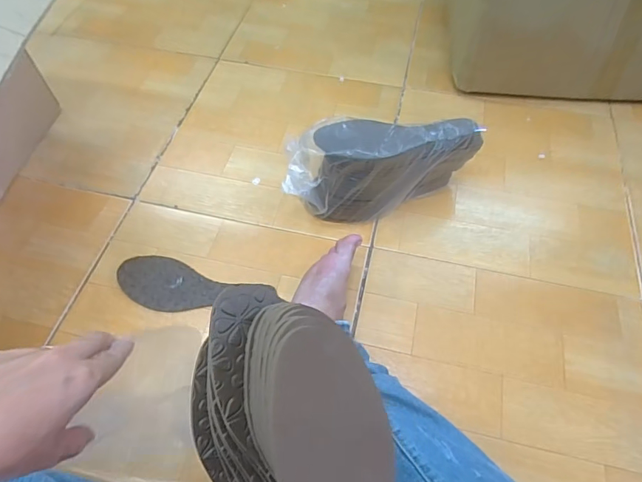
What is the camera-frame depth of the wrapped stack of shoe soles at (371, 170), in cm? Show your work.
Opposite edges: (288, 148), (479, 148)
Real size parallel to the image plane ≈ 30.0 cm
Size in the image = 479 − 288 = 191 px
Focal length ≈ 450 px
Depth = focal length × real size ÷ size in the image = 450 × 30.0 ÷ 191 = 70.7 cm
